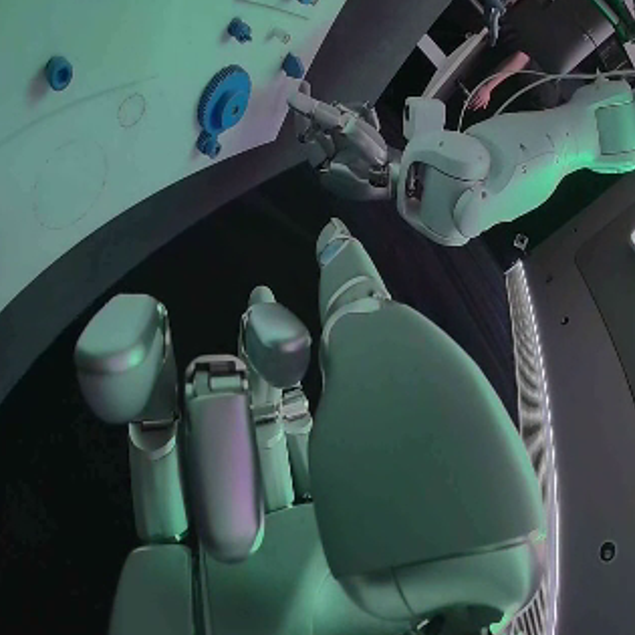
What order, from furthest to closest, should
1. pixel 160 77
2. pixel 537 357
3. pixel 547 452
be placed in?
pixel 537 357 → pixel 547 452 → pixel 160 77

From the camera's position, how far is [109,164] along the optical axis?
0.570ft

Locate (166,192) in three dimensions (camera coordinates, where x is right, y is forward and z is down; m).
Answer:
(-0.175, 0.279, -0.117)

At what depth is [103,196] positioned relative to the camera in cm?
18.8

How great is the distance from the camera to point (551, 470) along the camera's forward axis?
1.030 meters

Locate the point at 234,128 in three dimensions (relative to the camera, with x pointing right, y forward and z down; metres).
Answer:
(-0.102, 0.296, -0.184)

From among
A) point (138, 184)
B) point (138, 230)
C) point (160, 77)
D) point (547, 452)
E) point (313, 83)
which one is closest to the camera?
point (160, 77)

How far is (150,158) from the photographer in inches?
8.35

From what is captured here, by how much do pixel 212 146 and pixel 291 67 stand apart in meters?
0.118

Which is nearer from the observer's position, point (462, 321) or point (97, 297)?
point (97, 297)

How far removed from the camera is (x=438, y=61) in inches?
46.43

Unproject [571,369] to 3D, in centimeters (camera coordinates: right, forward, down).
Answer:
(161.3, 124.7, 24.0)

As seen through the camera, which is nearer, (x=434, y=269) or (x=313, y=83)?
(x=313, y=83)

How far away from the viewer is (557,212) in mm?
2039

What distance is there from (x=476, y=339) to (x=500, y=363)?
0.347 metres

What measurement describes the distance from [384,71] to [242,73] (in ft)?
1.575

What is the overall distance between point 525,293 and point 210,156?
2.706 m

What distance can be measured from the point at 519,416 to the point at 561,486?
530 mm

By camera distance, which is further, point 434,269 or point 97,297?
point 434,269

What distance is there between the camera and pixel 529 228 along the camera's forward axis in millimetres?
2227

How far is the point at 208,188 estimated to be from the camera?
352 millimetres

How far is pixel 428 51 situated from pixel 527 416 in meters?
1.869

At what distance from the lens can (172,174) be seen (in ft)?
0.838
